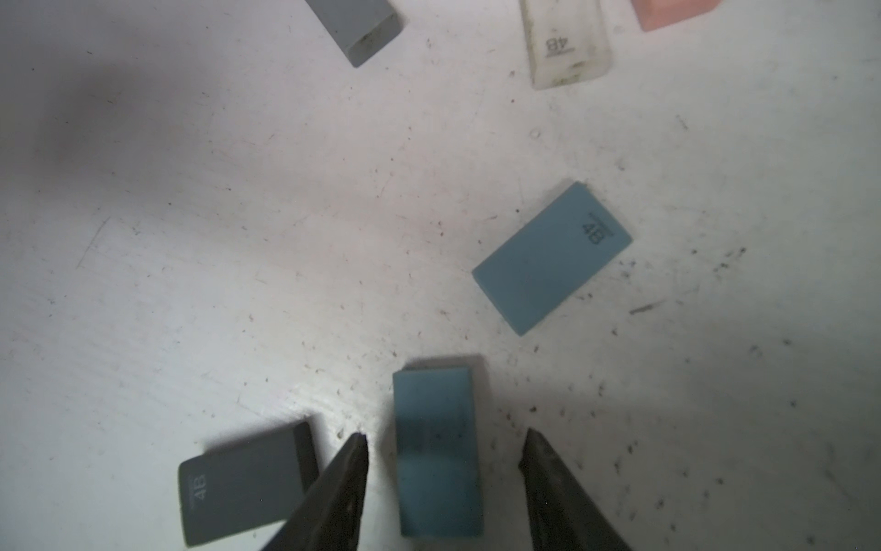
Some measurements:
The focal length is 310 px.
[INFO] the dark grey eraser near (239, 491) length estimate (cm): 4.6
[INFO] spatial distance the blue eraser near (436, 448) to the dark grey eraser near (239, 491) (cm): 6.7
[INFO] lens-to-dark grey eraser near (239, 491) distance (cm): 10.0
